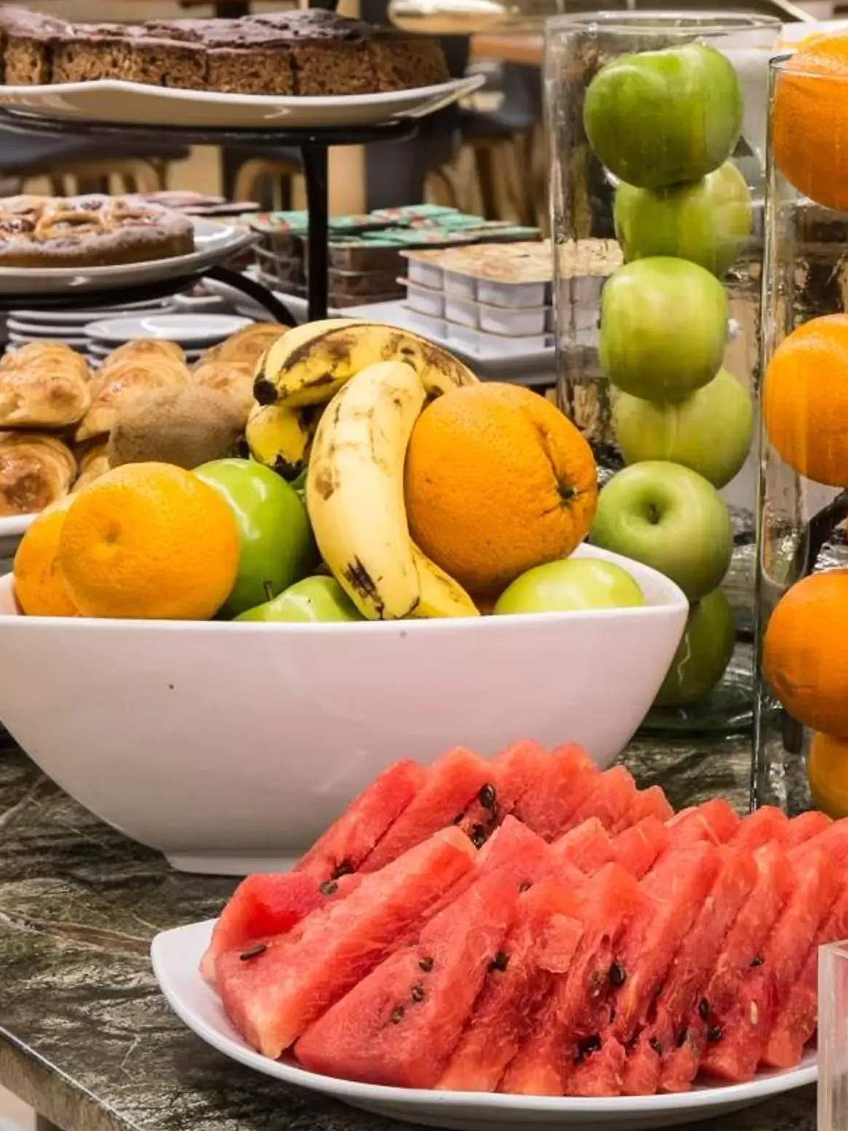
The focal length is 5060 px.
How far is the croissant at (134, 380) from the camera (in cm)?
237.8
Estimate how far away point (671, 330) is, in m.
2.181
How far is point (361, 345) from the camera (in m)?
2.103
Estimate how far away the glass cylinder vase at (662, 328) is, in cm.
219.4
